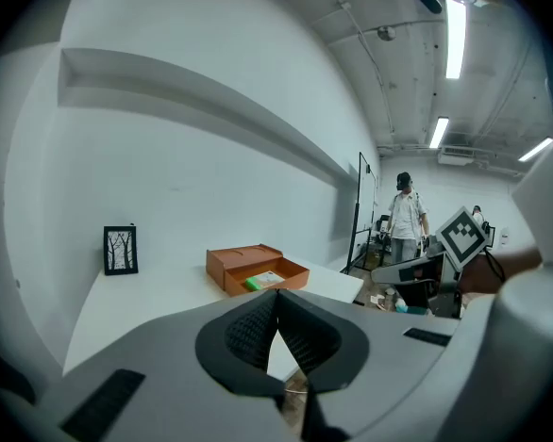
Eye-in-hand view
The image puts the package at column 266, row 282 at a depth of 44.1 centimetres.
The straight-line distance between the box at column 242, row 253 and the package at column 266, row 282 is 16.4 centimetres.
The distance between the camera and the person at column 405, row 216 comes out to 161.5 centimetres.
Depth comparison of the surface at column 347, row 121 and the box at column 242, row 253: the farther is the surface at column 347, row 121.
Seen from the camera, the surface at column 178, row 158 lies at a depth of 55.8 centimetres.
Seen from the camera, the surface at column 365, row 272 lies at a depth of 261.2 centimetres.
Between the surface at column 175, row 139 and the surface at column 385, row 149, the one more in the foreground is the surface at column 175, row 139.
